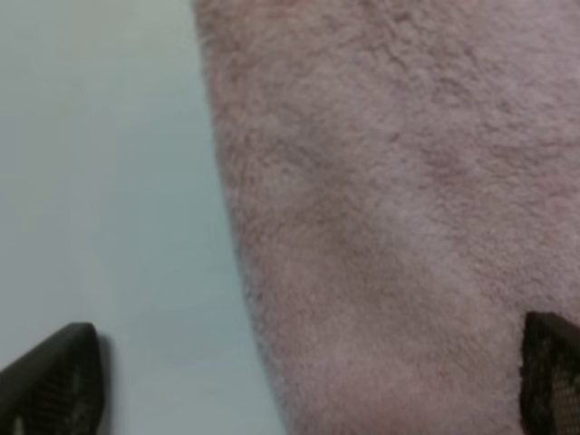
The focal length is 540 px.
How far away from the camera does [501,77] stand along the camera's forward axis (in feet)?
0.350

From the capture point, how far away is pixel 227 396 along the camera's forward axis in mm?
120

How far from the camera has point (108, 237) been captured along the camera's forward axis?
0.386 feet

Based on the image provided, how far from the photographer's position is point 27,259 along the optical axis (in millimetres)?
119

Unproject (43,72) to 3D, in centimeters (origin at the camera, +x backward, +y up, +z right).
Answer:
(-11.5, 3.1, -5.1)

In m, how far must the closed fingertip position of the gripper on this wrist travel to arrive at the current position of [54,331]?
0.056

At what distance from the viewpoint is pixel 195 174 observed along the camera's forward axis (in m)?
0.116

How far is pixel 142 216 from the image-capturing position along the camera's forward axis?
0.117 meters

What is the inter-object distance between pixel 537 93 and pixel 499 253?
0.032 m

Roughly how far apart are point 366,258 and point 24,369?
6.7 cm

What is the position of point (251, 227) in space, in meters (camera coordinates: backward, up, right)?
(-0.115, -0.001, -0.008)

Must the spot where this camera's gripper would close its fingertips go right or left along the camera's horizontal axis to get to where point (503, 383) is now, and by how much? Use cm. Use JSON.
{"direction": "right", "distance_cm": 4.0}

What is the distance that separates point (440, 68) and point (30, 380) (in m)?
0.093

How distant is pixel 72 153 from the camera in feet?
0.381

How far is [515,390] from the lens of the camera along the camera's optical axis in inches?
4.54

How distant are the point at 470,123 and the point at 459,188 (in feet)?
0.042

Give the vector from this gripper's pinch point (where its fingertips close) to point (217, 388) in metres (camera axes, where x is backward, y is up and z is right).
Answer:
(-0.001, -0.006, -0.020)

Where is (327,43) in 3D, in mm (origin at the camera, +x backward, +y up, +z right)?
(-108, 35, 8)

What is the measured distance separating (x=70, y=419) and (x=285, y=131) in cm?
6.9

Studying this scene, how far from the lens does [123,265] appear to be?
11.8 centimetres

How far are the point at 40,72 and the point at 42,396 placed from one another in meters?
0.065
